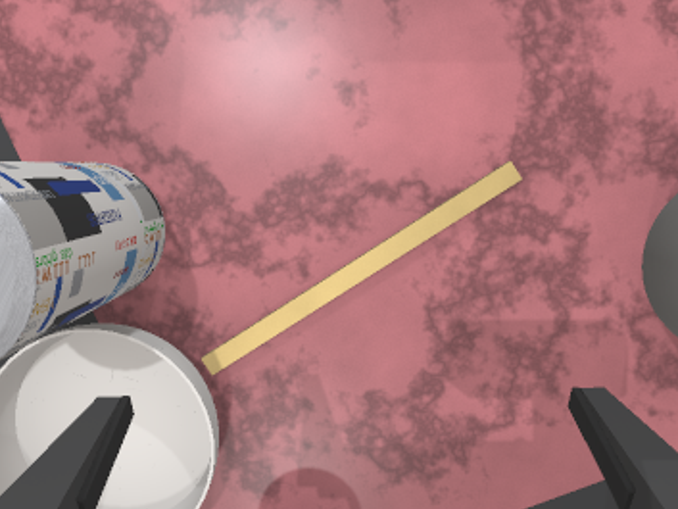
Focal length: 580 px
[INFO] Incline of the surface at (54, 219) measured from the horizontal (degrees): 90
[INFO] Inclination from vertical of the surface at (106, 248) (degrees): 0
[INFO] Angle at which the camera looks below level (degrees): 81
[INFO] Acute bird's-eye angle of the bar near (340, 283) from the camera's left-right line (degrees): 33
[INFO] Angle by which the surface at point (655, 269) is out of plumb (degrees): 8
